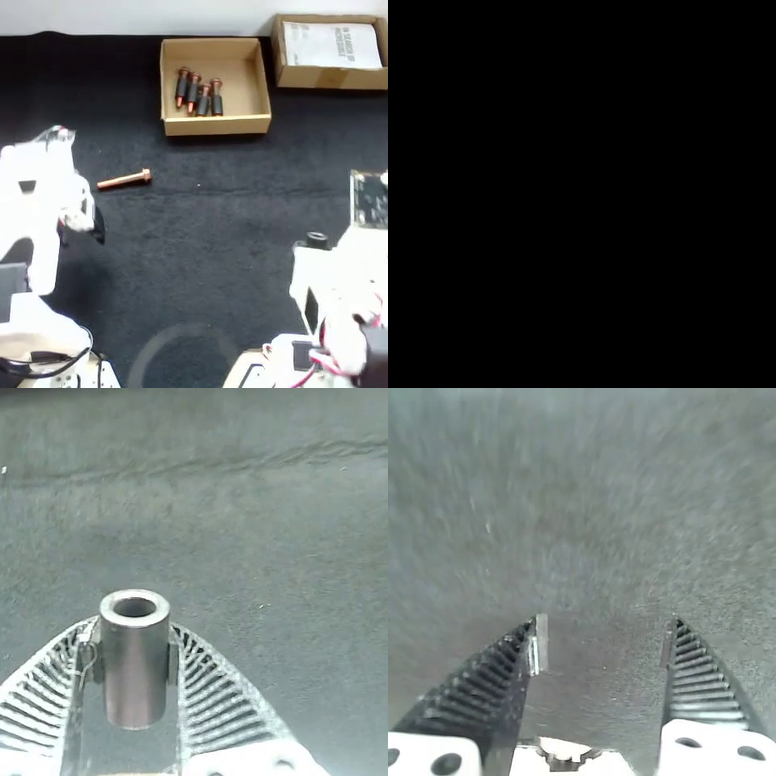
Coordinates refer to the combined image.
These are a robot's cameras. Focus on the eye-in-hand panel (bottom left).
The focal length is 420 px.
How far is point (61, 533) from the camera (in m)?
0.312
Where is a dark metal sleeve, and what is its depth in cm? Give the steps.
Location: (132, 655)
Opposite edges: (134, 589), (134, 729)
Size in the image = 729 − 589 = 140 px
Real size ≈ 4.3 cm
Distance = focal length × real size ÷ size in the image = 420 × 4.3 ÷ 140 = 12.9 cm
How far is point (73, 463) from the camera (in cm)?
32.5
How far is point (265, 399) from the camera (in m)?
0.333
